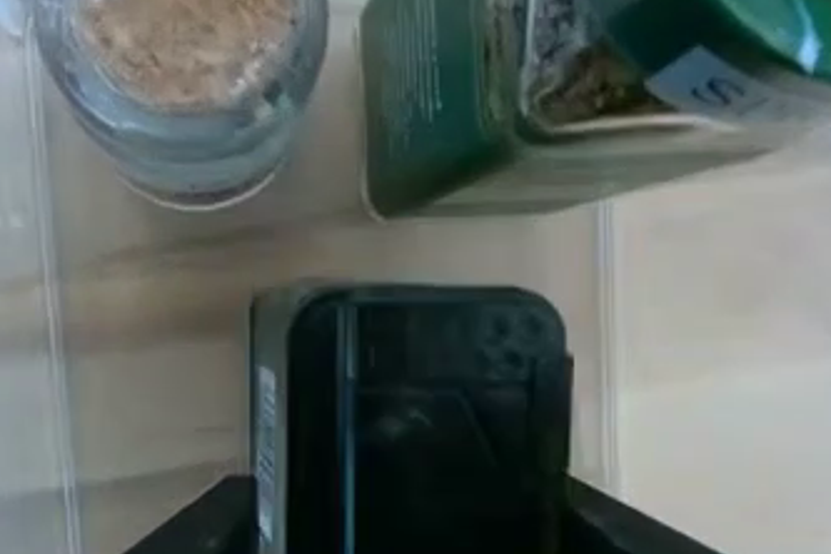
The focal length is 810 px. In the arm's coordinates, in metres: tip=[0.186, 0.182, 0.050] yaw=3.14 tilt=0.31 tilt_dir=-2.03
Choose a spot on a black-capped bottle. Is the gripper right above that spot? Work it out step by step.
Black-capped bottle: pixel (420, 530)
Where the gripper would land: (396, 505)
Error right in the picture: about -0.003 m
Error up in the picture: about 0.003 m
Picture right, in the arm's axes = (cos(yaw), sin(yaw)) = (cos(3.14), sin(3.14)) = (-1.000, 0.002)
Picture up, in the arm's axes = (-sin(yaw), cos(yaw)) = (-0.002, -1.000)
Move = error right * picture right + error up * picture up = -0.003 * (-1.000, 0.002) + 0.003 * (-0.002, -1.000) = (0.003, -0.003) m
Goal = tip + move = (0.186, 0.182) + (0.003, -0.003) = (0.189, 0.179) m
Distance to move = sqrt(0.003^2 + (-0.003)^2) = 0.004 m
Lined up (within 0.02 m)? 0.004 < 0.02, so yes
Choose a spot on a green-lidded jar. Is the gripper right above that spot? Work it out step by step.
Green-lidded jar: pixel (640, 33)
Where the gripper would land: (396, 505)
Error right in the picture: about 0.013 m
Error up in the picture: about 0.050 m
Picture right, in the arm's axes = (cos(yaw), sin(yaw)) = (cos(3.14), sin(3.14)) = (-1.000, 0.002)
Picture up, in the arm's axes = (-sin(yaw), cos(yaw)) = (-0.002, -1.000)
Move = error right * picture right + error up * picture up = 0.013 * (-1.000, 0.002) + 0.050 * (-0.002, -1.000) = (-0.013, -0.050) m
Goal = tip + move = (0.186, 0.182) + (-0.013, -0.050) = (0.173, 0.132) m
Distance to move = sqrt((-0.013)^2 + (-0.050)^2) = 0.052 m
Lined up (within 0.02 m)? 0.052 >= 0.02, so no
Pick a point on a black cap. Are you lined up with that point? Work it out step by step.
Black cap: pixel (340, 408)
Where the gripper would land: (396, 505)
Error right in the picture: about -0.011 m
Error up in the picture: about 0.016 m
Picture right, in the arm's axes = (cos(yaw), sin(yaw)) = (cos(3.14), sin(3.14)) = (-1.000, 0.002)
Picture up, in the arm's axes = (-sin(yaw), cos(yaw)) = (-0.002, -1.000)
Move = error right * picture right + error up * picture up = -0.011 * (-1.000, 0.002) + 0.016 * (-0.002, -1.000) = (0.011, -0.016) m
Goal = tip + move = (0.186, 0.182) + (0.011, -0.016) = (0.197, 0.166) m
Distance to move = sqrt(0.011^2 + (-0.016)^2) = 0.019 m
Lined up (within 0.02 m)? 0.019 < 0.02, so yes
